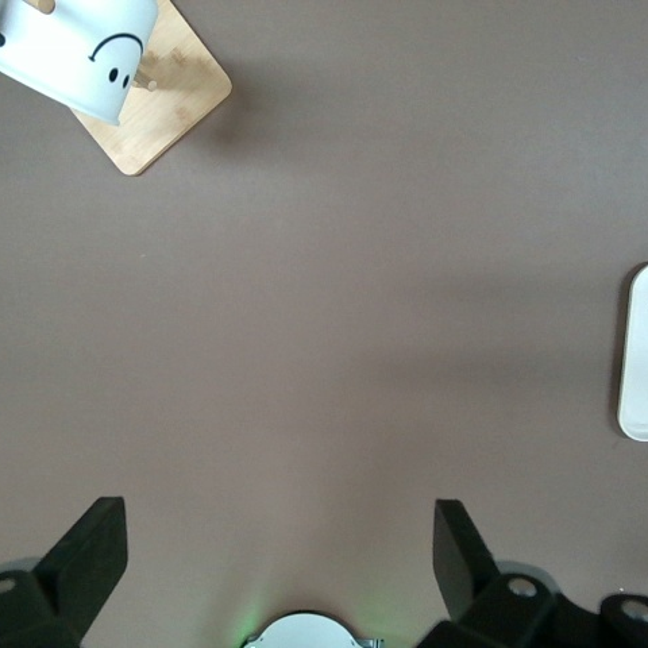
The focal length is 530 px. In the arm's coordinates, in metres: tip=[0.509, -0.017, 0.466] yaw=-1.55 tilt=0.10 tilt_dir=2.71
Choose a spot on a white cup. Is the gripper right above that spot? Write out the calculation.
White cup: pixel (76, 53)
Going straight down, the gripper lands at: (322, 310)
Error right in the image ~ -0.128 m
Error up in the image ~ 0.195 m
Image right, in the arm's axes = (cos(yaw), sin(yaw)) = (cos(-1.55), sin(-1.55)) = (0.021, -1.000)
Image up, in the arm's axes = (-sin(yaw), cos(yaw)) = (1.000, 0.021)
Move = error right * image right + error up * image up = -0.128 * (0.021, -1.000) + 0.195 * (1.000, 0.021) = (0.192, 0.132) m
Target = tip + move = (0.509, -0.017) + (0.192, 0.132) = (0.701, 0.115) m
Distance to move = sqrt(0.192**2 + 0.132**2) = 0.233 m
Lined up (within 0.02 m)? 0.233 >= 0.02, so no
